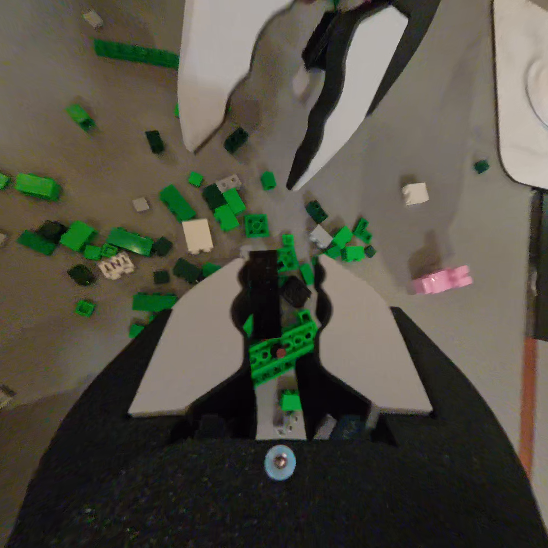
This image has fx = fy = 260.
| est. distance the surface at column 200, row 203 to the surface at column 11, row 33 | 14 cm |
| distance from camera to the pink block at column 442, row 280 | 22 cm |
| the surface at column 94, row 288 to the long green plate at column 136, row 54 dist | 16 cm |
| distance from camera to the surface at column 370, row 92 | 14 cm |
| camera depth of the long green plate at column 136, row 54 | 18 cm |
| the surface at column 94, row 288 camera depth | 16 cm |
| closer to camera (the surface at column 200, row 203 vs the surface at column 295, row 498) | the surface at column 295, row 498 |
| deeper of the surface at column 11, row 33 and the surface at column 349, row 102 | the surface at column 11, row 33 |
